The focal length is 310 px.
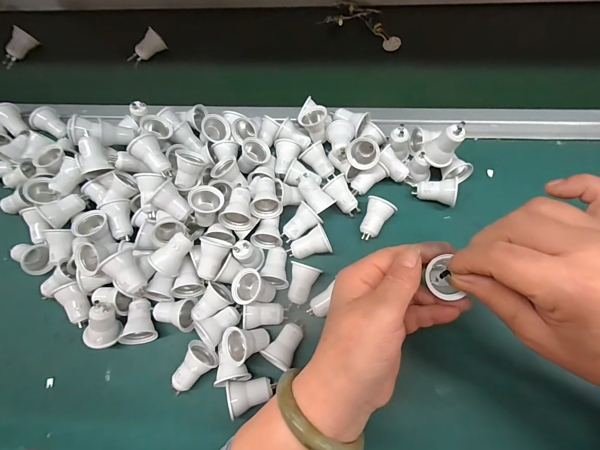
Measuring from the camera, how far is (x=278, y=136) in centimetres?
37.1

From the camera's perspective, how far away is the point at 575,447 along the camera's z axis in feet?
0.885

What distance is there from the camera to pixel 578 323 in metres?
0.161

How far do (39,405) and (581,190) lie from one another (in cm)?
49.5

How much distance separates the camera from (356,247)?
34.3 centimetres

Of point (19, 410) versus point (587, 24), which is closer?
point (19, 410)

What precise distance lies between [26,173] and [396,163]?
1.468 ft

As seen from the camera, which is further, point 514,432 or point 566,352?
point 514,432

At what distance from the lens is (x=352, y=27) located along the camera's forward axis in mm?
466

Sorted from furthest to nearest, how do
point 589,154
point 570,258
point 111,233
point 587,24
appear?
point 587,24 → point 589,154 → point 111,233 → point 570,258

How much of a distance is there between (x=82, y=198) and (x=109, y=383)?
7.99 inches

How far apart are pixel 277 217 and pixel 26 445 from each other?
328 mm

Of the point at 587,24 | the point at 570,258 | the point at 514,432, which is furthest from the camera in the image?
the point at 587,24

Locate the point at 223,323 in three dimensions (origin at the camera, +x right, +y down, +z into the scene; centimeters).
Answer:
(-7.5, 9.6, 30.0)

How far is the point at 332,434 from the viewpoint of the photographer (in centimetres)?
19.9

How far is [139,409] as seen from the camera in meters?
0.297

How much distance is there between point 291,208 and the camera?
1.157 ft

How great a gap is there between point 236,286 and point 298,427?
13.9 cm

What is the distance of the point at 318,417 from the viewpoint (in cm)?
19.9

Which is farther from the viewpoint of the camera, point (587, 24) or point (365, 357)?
point (587, 24)

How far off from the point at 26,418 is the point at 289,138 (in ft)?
1.300

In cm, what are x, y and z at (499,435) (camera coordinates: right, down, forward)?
(18.2, 19.3, 28.0)

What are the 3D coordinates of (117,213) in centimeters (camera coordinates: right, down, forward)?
(-20.2, -1.3, 33.9)
